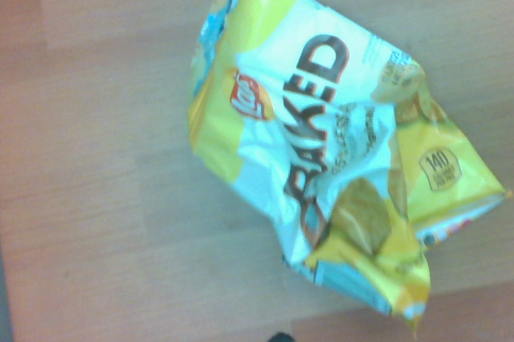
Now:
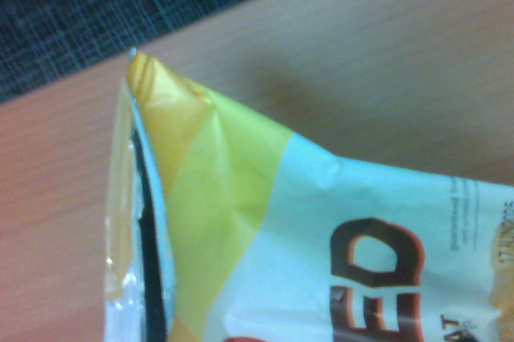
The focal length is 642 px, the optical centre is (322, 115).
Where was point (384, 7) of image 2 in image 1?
out of view
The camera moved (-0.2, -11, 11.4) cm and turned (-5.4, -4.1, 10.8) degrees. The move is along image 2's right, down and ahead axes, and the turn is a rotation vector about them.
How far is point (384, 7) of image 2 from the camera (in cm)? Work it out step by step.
Same point in image 1: out of view, so can't triangulate
Estimated depth ≈ 17.6 cm
